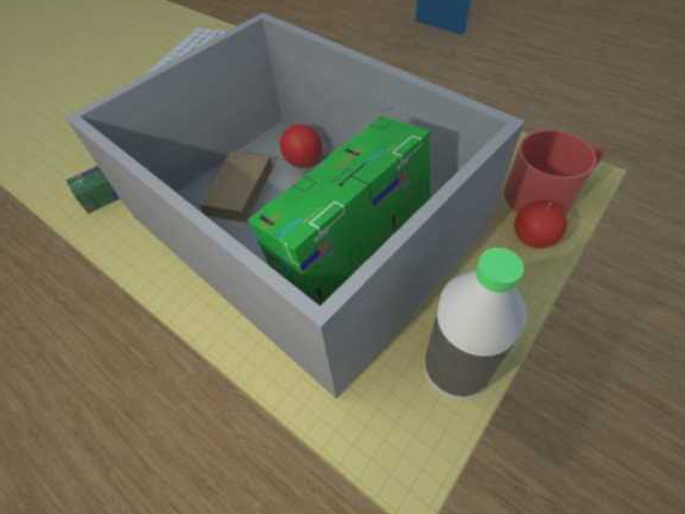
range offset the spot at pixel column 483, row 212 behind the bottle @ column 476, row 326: 179 millimetres
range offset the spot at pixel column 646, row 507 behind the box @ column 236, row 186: 451 millimetres
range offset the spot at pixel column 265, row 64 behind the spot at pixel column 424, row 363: 181 millimetres
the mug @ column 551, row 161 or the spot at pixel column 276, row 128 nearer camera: the mug @ column 551, row 161
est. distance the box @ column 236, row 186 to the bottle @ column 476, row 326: 406 millimetres
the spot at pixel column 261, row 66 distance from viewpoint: 630 millimetres
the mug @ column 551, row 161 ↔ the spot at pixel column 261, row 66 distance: 440 millimetres
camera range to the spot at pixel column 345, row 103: 582 millimetres
